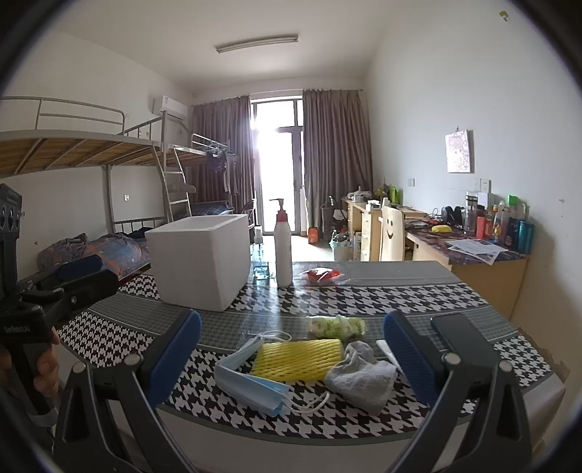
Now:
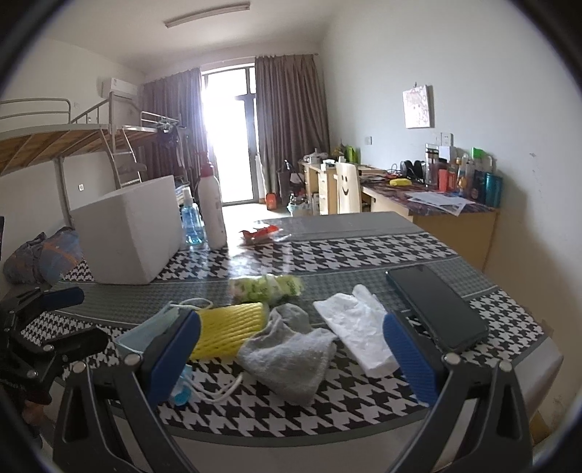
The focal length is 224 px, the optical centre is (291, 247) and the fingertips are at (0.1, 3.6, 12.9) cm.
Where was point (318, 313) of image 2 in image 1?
[381, 349]
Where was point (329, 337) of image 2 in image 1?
[393, 367]
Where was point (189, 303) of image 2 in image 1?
[270, 334]
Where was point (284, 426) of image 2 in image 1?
[358, 430]
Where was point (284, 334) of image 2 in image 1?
[359, 364]
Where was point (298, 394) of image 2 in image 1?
[374, 406]
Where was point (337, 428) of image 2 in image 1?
[395, 431]
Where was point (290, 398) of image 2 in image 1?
[366, 409]
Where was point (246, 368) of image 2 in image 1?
[331, 388]
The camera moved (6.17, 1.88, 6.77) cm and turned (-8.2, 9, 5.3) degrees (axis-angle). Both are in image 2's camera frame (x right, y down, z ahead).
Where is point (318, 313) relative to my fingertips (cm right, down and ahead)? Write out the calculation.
In image 1: (381, 349)
Lens distortion: too large to triangulate
Depth ≈ 24.3 cm
Right of the camera ≈ 3.1 cm
Down from the camera ≈ 7.3 cm
Offset = (right, down, depth) − fingertips = (3.1, 7.3, 24.3) − (0.1, 3.6, 12.9) = (3.0, 3.7, 11.4) cm
Is that point where the fingertips would close? no
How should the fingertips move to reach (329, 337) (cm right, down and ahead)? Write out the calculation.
In image 1: (393, 367)
Lens distortion: too large to triangulate
Depth ≈ 18.2 cm
Right of the camera ≈ 3.3 cm
Down from the camera ≈ 7.8 cm
Offset = (right, down, depth) − fingertips = (3.3, 7.8, 18.2) − (0.1, 3.6, 12.9) = (3.2, 4.2, 5.3) cm
Is that point where the fingertips would close? no
